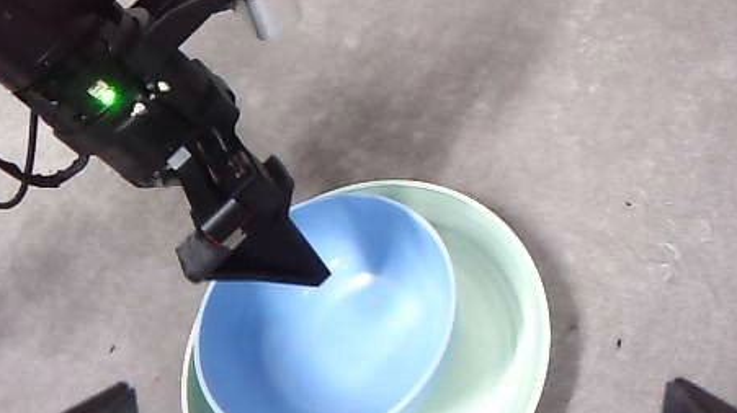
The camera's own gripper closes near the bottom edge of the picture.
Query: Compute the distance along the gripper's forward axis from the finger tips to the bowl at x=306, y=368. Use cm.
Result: 24.1
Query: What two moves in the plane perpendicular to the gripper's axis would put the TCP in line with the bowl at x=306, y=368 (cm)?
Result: 5.1 to the left, 14.4 down
